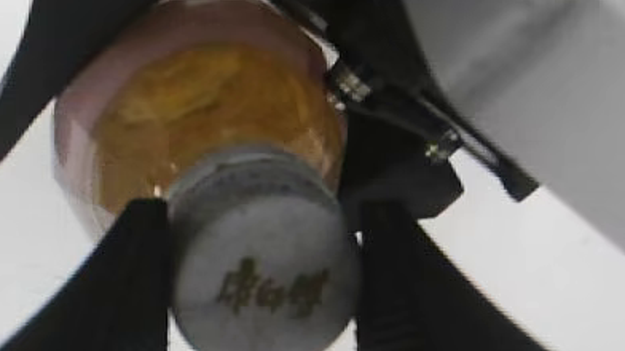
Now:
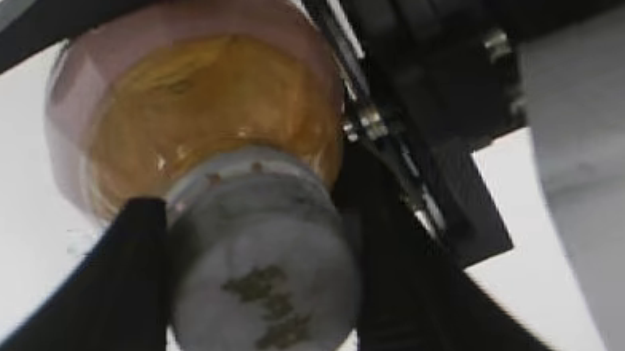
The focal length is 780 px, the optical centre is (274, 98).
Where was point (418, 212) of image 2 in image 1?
[453, 156]
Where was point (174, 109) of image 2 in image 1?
[150, 135]
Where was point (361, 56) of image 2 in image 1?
[324, 26]
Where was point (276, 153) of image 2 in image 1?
[244, 146]
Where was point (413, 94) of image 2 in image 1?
[367, 46]
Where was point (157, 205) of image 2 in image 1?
on the gripper
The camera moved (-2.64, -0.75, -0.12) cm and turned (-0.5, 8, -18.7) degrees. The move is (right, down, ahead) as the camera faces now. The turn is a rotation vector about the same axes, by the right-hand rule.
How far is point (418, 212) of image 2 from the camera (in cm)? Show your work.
In image 1: (453, 156)
Lens distortion: small
With the camera's turn undone = (453, 156) rotated by (0.5, -8, 18.7) degrees = (317, 184)
Shift in x = 317 − 418 = -101 px
Pixels from centre = 317 − 274 = 43 px
Depth = (focal length × move right − pixels from centre × move ahead) ÷ shift = (780 × (-2.64) − 43 × (-0.12)) ÷ (-101) = (-2059.2 − (-5.16)) ÷ (-101) = -2054.04 ÷ (-101) = 20.3 cm
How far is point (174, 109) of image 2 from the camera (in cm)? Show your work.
In image 1: (150, 135)
Lens distortion: small
With the camera's turn undone = (150, 135) rotated by (0.5, -8, 18.7) degrees = (33, 68)
Shift in x = 33 − 174 = -141 px
Pixels from centre = 33 − 274 = -241 px
Depth = (focal length × move right − pixels from centre × move ahead) ÷ shift = (780 × (-2.64) − (-241) × (-0.12)) ÷ (-141) = (-2059.2 − 28.92) ÷ (-141) = -2088.12 ÷ (-141) = 14.8 cm
